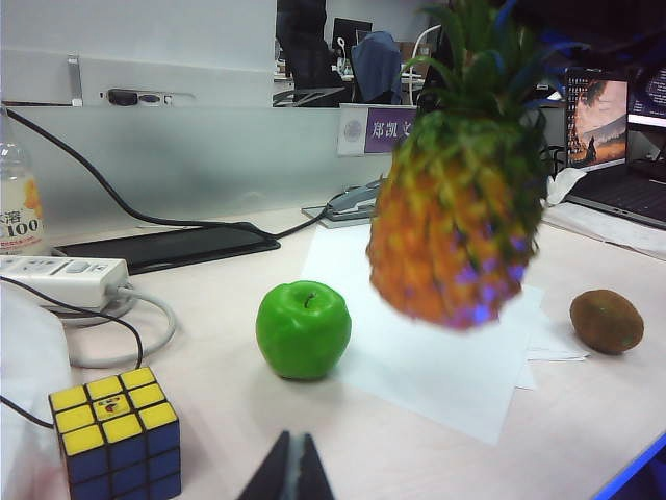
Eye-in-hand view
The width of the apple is 7.5 centimeters.
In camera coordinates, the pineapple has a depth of 25.9 centimeters.
